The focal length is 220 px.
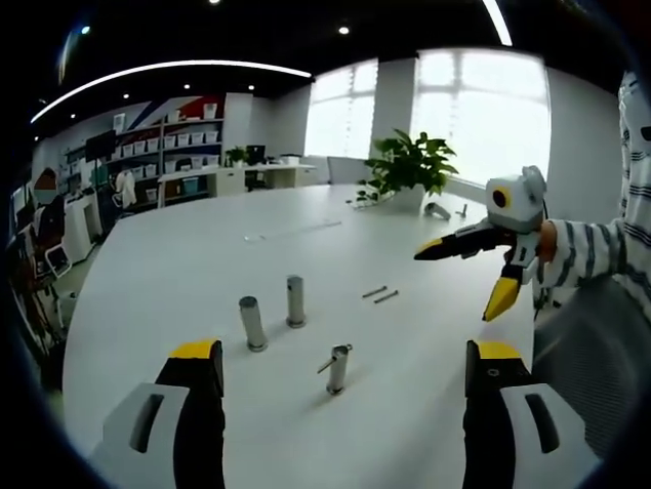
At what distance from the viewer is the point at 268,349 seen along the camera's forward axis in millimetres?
221

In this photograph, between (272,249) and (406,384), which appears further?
(272,249)

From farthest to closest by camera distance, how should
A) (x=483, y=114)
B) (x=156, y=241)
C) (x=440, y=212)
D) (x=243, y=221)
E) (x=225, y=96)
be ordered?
(x=225, y=96) → (x=483, y=114) → (x=440, y=212) → (x=243, y=221) → (x=156, y=241)

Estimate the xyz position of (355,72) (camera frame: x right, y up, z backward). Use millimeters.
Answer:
(451, 2975, -2834)

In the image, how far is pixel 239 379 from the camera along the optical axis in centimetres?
17.6

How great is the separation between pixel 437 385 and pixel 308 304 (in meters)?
0.202

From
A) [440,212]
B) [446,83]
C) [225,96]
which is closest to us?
[440,212]

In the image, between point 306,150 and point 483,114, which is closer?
point 483,114

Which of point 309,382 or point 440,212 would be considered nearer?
point 309,382

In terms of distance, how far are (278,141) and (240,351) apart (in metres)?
5.635

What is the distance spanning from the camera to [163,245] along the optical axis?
43.1 centimetres

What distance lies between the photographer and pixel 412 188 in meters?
0.790

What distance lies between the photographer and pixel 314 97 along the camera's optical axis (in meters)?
3.746

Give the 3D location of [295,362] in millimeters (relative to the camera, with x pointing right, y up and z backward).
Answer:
(-34, -127, -207)

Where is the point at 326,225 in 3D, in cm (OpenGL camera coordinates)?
(0.3, 5.6, -62.6)

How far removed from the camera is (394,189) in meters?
0.785

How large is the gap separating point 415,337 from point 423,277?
169mm

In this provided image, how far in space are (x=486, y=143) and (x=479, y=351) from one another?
260.8 cm

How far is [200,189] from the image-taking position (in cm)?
424.1

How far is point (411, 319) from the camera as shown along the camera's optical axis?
0.276 m

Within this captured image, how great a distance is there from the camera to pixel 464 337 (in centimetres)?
23.4

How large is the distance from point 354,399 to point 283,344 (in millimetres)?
102

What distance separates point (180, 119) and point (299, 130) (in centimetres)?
295.0
